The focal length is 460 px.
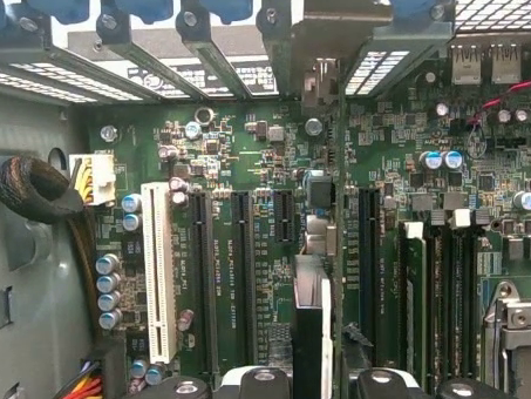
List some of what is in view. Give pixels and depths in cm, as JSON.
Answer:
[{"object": "green motherboard", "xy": [504, 161], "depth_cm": 21.6}, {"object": "gpu", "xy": [310, 331], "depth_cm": 13.1}]

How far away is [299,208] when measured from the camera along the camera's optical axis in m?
0.225

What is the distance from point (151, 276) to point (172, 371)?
0.172 feet

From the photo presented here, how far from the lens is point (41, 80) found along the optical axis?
158 mm

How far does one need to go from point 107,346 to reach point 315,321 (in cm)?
13.6

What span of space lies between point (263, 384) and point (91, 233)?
0.153 meters

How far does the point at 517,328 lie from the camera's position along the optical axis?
219 mm

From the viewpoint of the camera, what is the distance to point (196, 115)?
0.740 feet

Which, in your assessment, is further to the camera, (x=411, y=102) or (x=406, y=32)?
(x=411, y=102)

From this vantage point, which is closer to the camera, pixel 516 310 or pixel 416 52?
pixel 416 52

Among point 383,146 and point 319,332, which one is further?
point 383,146

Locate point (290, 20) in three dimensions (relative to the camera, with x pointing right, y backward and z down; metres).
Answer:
(0.006, -0.113, -0.044)

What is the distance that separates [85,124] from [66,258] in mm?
65

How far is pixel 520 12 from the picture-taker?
0.513ft

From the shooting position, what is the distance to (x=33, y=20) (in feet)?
0.385

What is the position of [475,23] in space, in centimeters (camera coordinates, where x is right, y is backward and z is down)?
(8.0, -16.9, -6.7)

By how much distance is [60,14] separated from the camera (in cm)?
11.1

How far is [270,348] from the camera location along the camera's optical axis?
0.232 m
